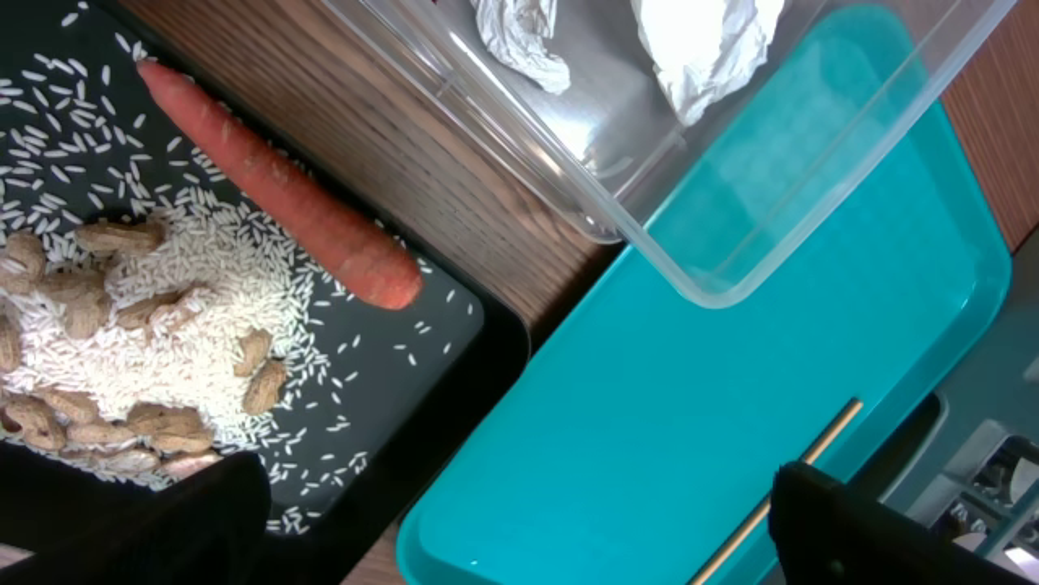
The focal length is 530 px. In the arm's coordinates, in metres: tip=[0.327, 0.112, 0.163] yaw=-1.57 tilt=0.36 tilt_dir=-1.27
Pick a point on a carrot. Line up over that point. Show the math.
Carrot: at (336, 234)
Spot straight below the gripper: (404, 263)
Gap right in the image ≈ -0.026 m
Gap up in the image ≈ 0.014 m
Image right, in the arm's axes = (cos(yaw), sin(yaw)) = (cos(-1.57), sin(-1.57)) = (0.001, -1.000)
Image up, in the arm's axes = (-sin(yaw), cos(yaw)) = (1.000, 0.001)
Move = gap right × image right + gap up × image up = -0.026 × (0.001, -1.000) + 0.014 × (1.000, 0.001) = (0.014, 0.026) m
Goal = tip + move = (0.327, 0.112) + (0.014, 0.026) = (0.341, 0.138) m
Distance to move = √(0.014² + 0.026²) = 0.030 m
Lined up before the move (within 0.02 m)? 0.030 ≥ 0.02, so no
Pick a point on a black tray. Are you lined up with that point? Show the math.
Black tray: at (56, 501)
Spot straight below the gripper: (404, 263)
Gap right in the image ≈ -0.152 m
Gap up in the image ≈ -0.098 m
Image right, in the arm's axes = (cos(yaw), sin(yaw)) = (cos(-1.57), sin(-1.57)) = (0.001, -1.000)
Image up, in the arm's axes = (-sin(yaw), cos(yaw)) = (1.000, 0.001)
Move = gap right × image right + gap up × image up = -0.152 × (0.001, -1.000) + (-0.098) × (1.000, 0.001) = (-0.098, 0.152) m
Goal = tip + move = (0.327, 0.112) + (-0.098, 0.152) = (0.229, 0.264) m
Distance to move = √((-0.098)² + 0.152²) = 0.181 m
Lined up (within 0.02 m)? 0.181 ≥ 0.02, so no
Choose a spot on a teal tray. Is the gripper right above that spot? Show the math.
Teal tray: at (601, 485)
Spot straight below the gripper: (404, 263)
Gap right in the image ≈ 0.118 m
Gap up in the image ≈ -0.168 m
Image right, in the arm's axes = (cos(yaw), sin(yaw)) = (cos(-1.57), sin(-1.57)) = (0.001, -1.000)
Image up, in the arm's axes = (-sin(yaw), cos(yaw)) = (1.000, 0.001)
Move = gap right × image right + gap up × image up = 0.118 × (0.001, -1.000) + (-0.168) × (1.000, 0.001) = (-0.168, -0.118) m
Goal = tip + move = (0.327, 0.112) + (-0.168, -0.118) = (0.159, -0.006) m
Distance to move = √((-0.168)² + (-0.118)²) = 0.205 m
Lined up (within 0.02 m)? 0.205 ≥ 0.02, so no
